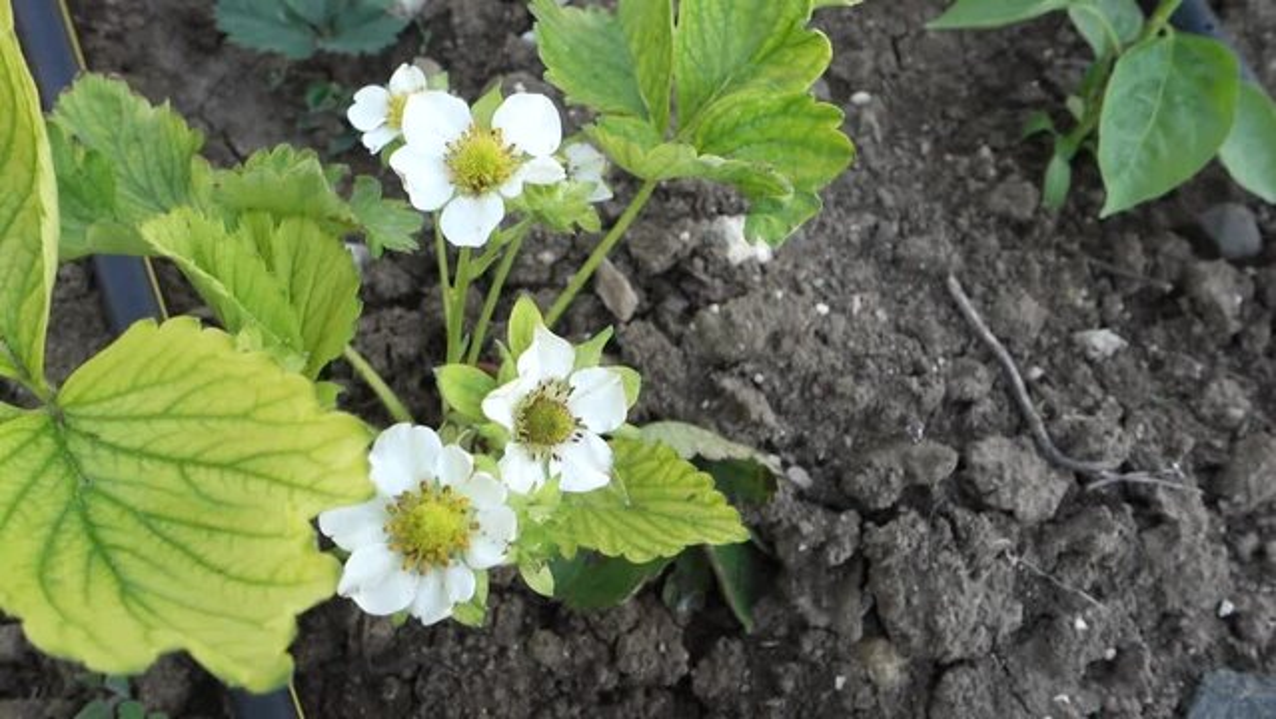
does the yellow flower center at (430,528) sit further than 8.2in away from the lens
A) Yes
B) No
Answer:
A
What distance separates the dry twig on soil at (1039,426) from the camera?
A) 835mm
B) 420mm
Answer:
B
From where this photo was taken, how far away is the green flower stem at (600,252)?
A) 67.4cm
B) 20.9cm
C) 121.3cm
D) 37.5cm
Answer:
D
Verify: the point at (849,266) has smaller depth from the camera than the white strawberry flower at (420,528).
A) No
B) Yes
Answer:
A
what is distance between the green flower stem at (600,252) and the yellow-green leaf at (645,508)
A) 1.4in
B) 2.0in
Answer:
B
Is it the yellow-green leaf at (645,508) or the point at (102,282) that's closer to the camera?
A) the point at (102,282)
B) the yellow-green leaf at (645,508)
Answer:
B
